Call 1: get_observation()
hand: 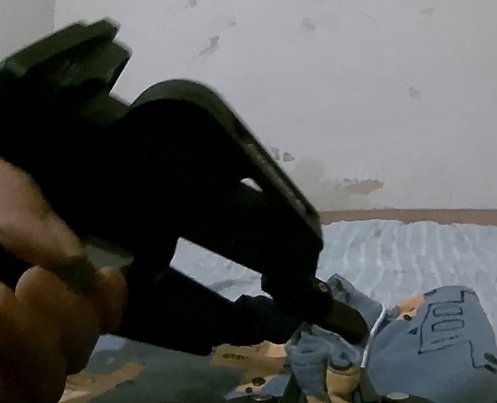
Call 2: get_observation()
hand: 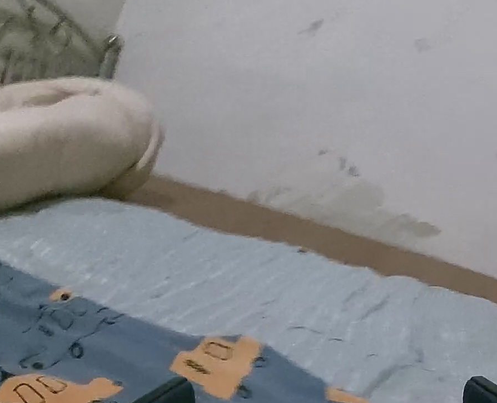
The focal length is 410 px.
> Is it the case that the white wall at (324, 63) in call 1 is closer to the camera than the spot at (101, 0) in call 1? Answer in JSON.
{"value": true}
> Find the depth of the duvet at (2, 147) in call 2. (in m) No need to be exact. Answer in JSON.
{"value_m": 0.5}
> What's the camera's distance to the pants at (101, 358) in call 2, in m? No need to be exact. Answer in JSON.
{"value_m": 0.2}
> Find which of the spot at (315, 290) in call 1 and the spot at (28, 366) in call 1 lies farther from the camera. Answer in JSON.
{"value": "spot at (315, 290) in call 1"}
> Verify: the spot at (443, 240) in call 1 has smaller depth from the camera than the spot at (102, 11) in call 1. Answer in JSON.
{"value": true}
